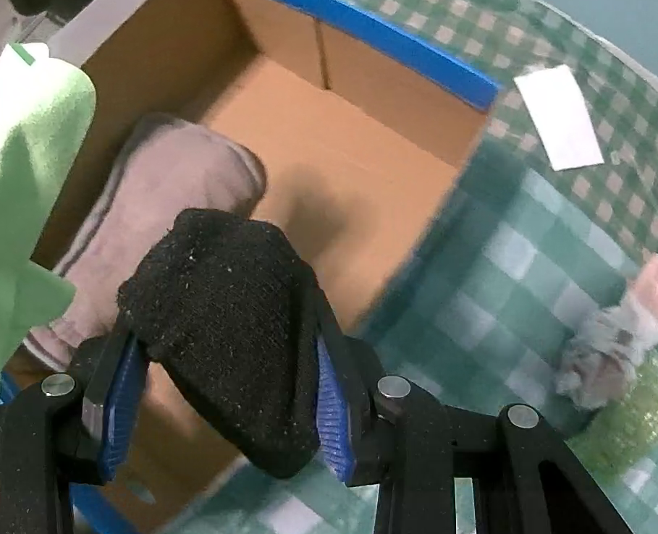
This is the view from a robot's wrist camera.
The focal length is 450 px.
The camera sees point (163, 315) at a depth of 9.6 centimeters.
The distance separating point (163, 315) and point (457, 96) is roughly 20.9 centimeters.
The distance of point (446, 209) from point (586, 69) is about 59.9 centimeters.
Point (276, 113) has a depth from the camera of 33.6 centimeters.
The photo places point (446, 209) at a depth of 31.5 centimeters.
